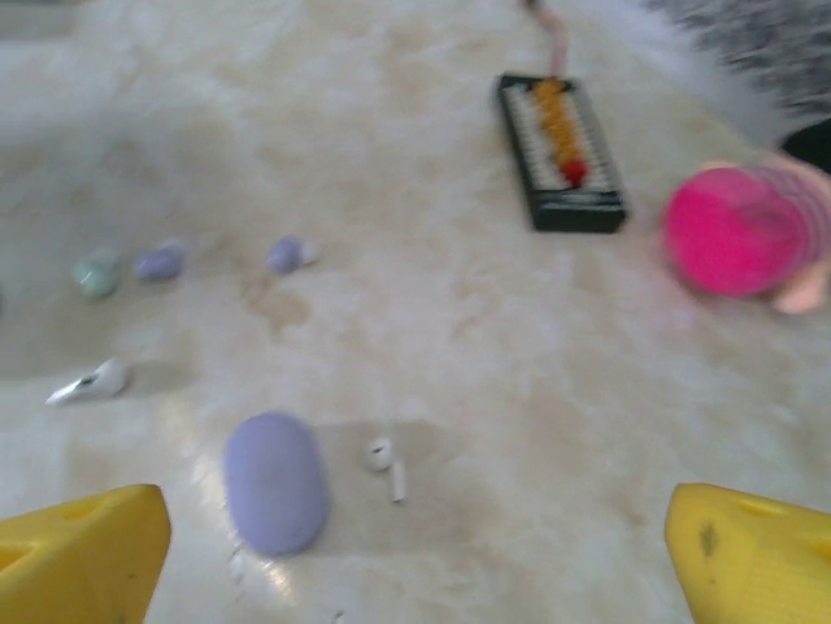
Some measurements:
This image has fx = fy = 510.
To make the plush toy @ (745, 226) bump the white stemmed earbud @ (105, 382) by a sideways shove, should the shove go leftward or rightward, as the camera sees it?
Answer:
leftward
Treating the image as a 2D array with row 0 at the bottom, is the plush toy @ (745, 226) in a lower-numbered row than the white stemmed earbud @ (105, 382)?
Answer:
no
To move the white stemmed earbud @ (105, 382) toward the middle of the image, do I slide it right or left?
Answer:
right
